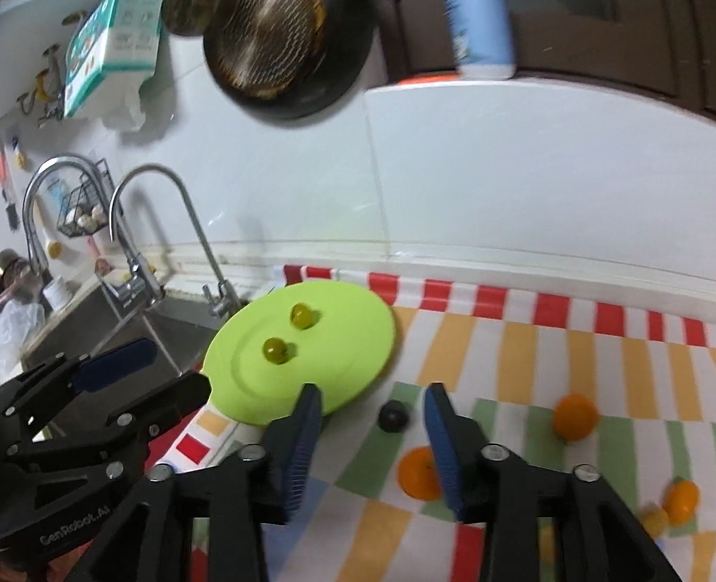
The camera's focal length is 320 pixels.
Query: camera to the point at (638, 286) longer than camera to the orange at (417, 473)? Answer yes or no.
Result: yes
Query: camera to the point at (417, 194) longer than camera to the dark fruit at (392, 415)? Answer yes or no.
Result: yes
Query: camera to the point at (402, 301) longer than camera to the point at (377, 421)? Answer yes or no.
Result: yes
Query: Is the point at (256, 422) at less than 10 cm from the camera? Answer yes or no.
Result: no
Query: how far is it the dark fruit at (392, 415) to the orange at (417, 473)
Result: approx. 5.9 cm
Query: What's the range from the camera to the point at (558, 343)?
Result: approx. 28.6 cm
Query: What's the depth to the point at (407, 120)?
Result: approx. 29.8 cm
